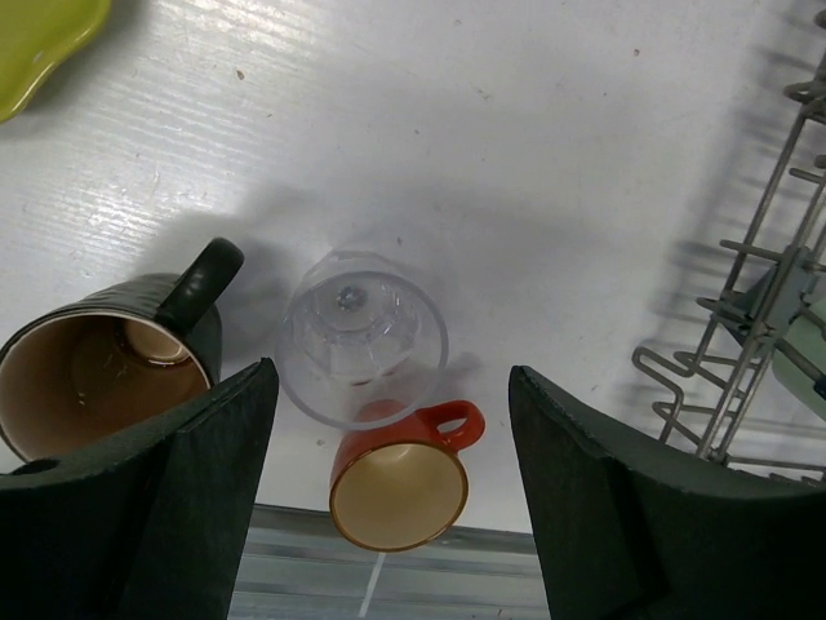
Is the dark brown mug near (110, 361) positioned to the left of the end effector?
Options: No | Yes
Yes
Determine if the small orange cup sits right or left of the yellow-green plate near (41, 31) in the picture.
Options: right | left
right
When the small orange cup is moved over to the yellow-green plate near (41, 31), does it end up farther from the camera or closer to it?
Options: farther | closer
closer
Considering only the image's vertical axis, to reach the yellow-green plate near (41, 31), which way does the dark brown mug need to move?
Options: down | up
up
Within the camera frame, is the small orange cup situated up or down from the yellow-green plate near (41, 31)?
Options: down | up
down
